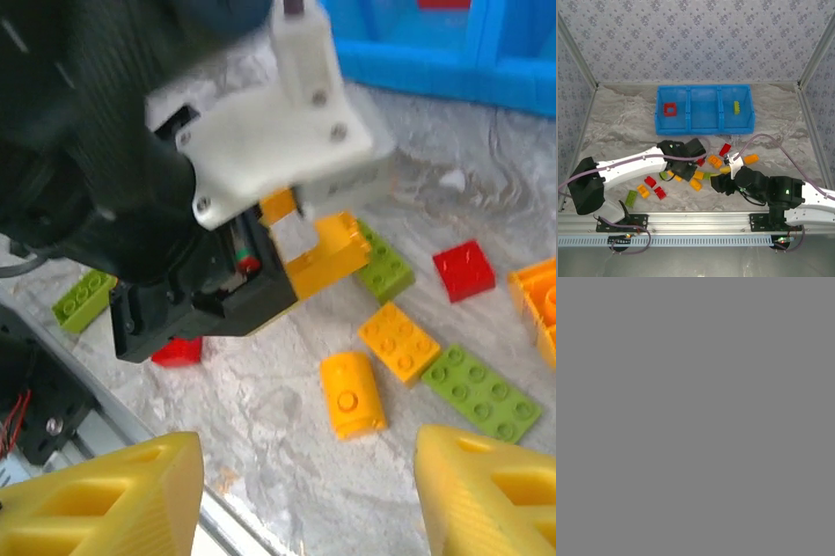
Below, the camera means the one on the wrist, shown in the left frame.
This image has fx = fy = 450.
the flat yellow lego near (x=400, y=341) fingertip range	20.7 cm
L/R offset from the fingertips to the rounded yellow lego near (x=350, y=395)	right by 2.8 cm
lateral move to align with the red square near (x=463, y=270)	right by 10.6 cm
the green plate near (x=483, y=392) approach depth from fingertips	14.3 cm
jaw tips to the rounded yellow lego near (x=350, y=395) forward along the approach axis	14.7 cm
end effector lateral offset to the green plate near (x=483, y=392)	right by 10.7 cm
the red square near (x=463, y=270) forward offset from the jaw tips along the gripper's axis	20.1 cm
